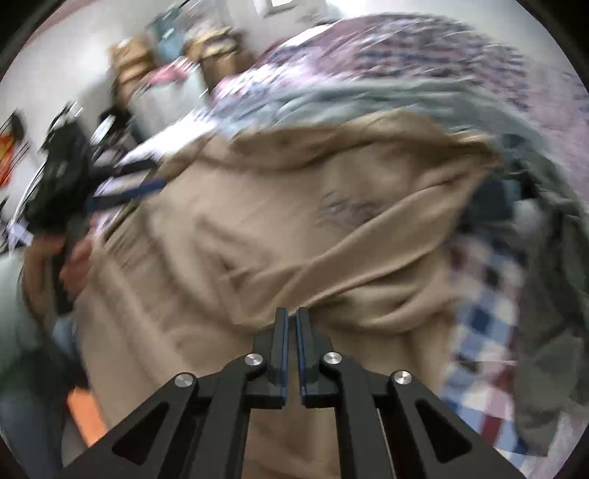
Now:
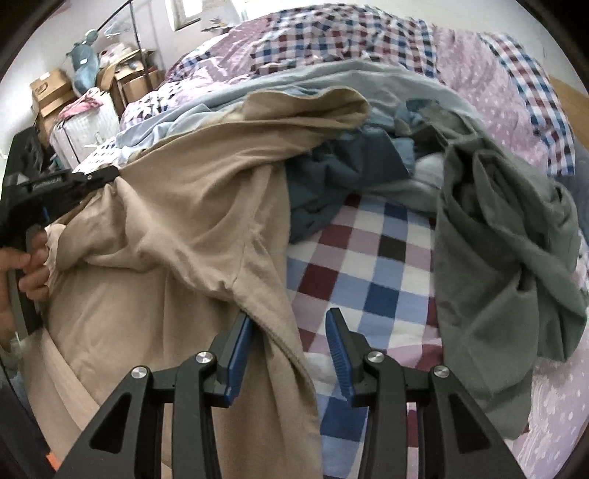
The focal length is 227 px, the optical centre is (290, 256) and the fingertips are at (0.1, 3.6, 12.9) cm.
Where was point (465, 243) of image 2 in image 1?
[546, 288]
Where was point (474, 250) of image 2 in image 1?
[551, 297]
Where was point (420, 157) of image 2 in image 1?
[518, 199]
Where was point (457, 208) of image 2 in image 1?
[546, 259]
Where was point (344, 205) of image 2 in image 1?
[461, 232]
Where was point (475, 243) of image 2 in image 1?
[552, 290]
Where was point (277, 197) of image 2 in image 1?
[419, 223]
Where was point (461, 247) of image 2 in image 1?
[543, 291]
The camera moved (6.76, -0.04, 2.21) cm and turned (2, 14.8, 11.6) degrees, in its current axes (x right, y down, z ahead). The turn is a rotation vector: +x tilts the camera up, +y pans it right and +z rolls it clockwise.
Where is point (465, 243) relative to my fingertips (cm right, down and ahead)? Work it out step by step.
Match in image 1: (546, 288)
Lens distortion: too large to triangulate
Depth by eye ≈ 13.2 cm
Right of the camera ≈ 13.0 cm
Down from the camera ≈ -1.0 cm
Offset = (right, down, depth) − fingertips = (13.0, -1.0, 13.2) − (0.1, 3.6, 12.9) = (12.9, -4.6, 0.3) cm
Between the fingers? no
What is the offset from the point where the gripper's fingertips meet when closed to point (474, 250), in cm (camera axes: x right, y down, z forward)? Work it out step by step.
Match in image 1: (551, 297)
Lens distortion: too large to triangulate
Depth by eye ≈ 12.6 cm
Right of the camera ≈ 13.5 cm
Down from the camera ≈ -0.4 cm
Offset = (right, down, depth) − fingertips = (13.5, -0.4, 12.6) − (0.1, 3.6, 12.9) = (13.4, -4.0, -0.3) cm
Between the fingers? no
